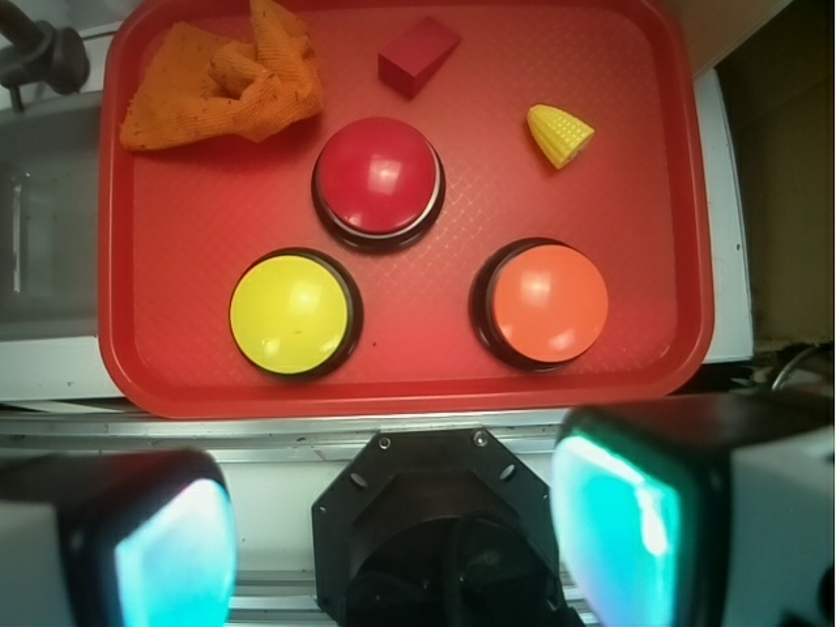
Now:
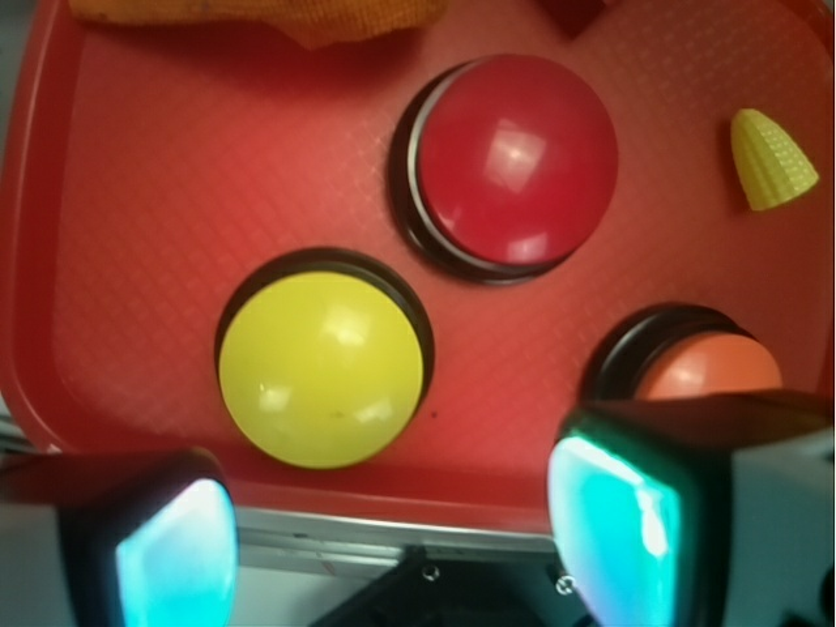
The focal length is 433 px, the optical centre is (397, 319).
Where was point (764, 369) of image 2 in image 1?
[577, 262]
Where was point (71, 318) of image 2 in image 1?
[144, 320]
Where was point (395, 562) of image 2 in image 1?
[363, 444]
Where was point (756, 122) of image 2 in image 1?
[538, 112]
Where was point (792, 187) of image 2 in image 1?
[568, 145]
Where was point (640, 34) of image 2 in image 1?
[456, 83]
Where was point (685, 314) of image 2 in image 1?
[522, 244]
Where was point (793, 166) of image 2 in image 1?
[567, 131]
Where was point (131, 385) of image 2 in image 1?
[184, 355]
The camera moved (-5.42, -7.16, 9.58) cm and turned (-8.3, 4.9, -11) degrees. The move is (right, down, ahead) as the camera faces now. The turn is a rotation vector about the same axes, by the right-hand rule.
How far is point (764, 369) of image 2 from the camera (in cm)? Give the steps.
In image 1: (577, 262)
Lens distortion: too large to triangulate
Estimated depth ≈ 16.2 cm
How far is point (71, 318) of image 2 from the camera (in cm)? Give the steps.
In image 1: (144, 320)
Lens distortion: too large to triangulate
Estimated depth ≈ 16.3 cm
